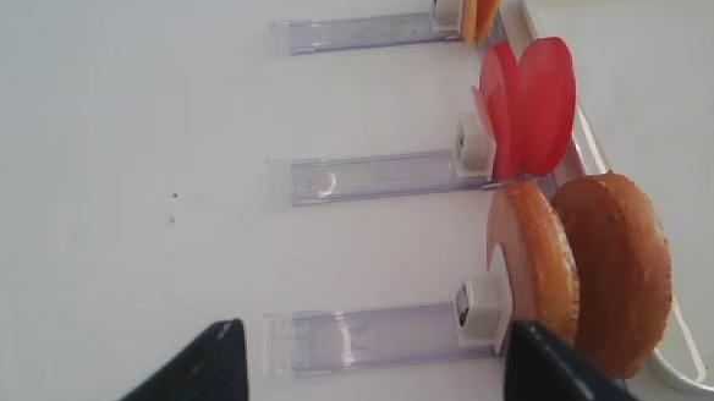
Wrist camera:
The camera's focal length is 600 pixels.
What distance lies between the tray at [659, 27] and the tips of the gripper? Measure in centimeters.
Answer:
44.5 centimetres
